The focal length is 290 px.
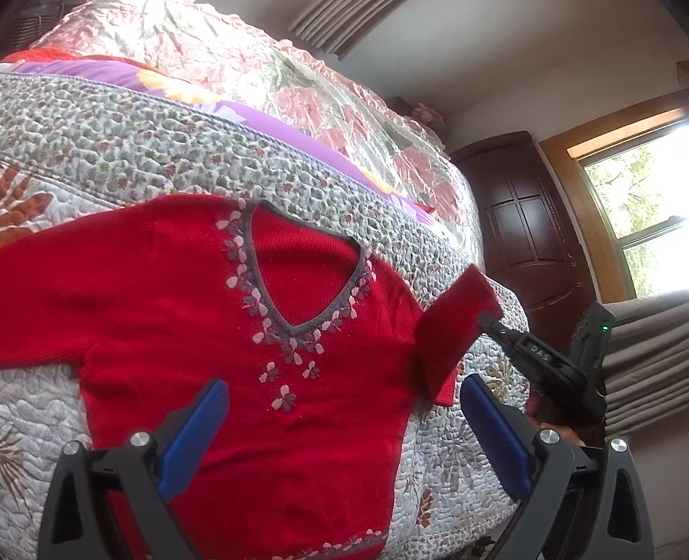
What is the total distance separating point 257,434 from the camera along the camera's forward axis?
26.3 centimetres

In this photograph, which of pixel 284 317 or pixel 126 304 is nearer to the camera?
pixel 126 304

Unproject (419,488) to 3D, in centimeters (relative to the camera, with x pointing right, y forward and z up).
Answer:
(14.1, 41.4, -38.8)

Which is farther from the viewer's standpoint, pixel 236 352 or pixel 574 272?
pixel 574 272

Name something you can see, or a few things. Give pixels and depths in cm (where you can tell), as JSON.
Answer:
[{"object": "quilted bedspread", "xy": [88, 135]}, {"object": "red V-neck sweater", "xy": [233, 350], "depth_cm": 27.8}]

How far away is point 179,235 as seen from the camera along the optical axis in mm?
265

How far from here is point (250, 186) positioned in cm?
32.1

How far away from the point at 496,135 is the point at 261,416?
1.870 metres

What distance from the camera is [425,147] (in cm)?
116.2

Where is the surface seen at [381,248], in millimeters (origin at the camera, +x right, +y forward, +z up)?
(56, 430, 48)

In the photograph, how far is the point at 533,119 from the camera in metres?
1.241

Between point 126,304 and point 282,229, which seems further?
point 282,229

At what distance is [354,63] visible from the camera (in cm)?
134.6

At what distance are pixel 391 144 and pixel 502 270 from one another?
734 mm

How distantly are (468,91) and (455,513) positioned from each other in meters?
2.182

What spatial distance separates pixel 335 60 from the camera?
1.314 metres

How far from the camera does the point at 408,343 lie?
1.483ft

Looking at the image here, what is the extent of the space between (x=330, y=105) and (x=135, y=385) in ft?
3.467
